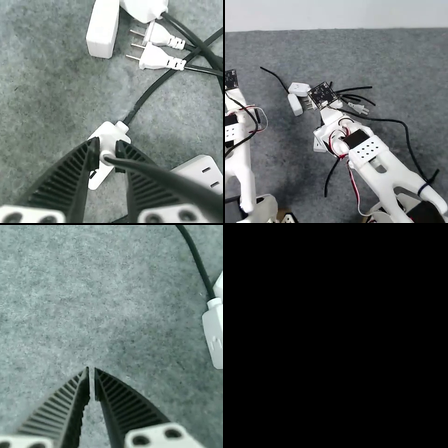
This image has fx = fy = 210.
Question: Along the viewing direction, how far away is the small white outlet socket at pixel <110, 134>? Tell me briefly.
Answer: About 16.4 centimeters from the camera.

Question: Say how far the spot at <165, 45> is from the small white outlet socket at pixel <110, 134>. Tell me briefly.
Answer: Just about 10.1 centimeters.

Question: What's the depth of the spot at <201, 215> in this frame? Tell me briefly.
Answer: Around 7.1 centimeters.

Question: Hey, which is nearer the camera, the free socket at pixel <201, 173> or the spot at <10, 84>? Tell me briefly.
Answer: Should be the free socket at pixel <201, 173>.

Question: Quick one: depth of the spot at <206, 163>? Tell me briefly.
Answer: It's 15.8 centimeters away.

